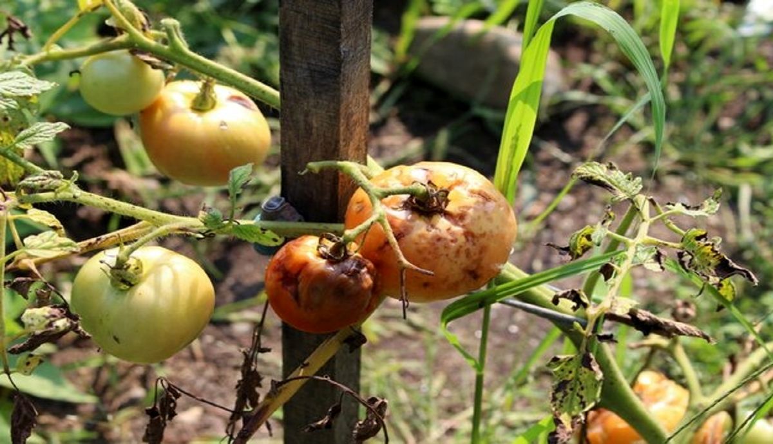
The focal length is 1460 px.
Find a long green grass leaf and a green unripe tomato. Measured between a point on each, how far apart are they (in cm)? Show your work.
Long green grass leaf: at (510, 292), depth: about 66.7 cm
Green unripe tomato: at (143, 304), depth: about 63.1 cm
Difference across the image: about 16.2 cm
Depth difference = 66.7 - 63.1 = 3.6 cm
Straight-line distance = sqrt(difference across the image^2 + depth difference^2) = sqrt(16.2^2 + 3.6^2) = 16.6 cm
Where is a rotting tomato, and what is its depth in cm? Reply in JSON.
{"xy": [437, 231], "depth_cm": 62.3}
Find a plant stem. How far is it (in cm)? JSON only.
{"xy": [169, 217], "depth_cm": 64.7}
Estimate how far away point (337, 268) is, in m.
0.615
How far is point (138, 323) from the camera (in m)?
0.630
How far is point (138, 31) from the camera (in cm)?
69.6
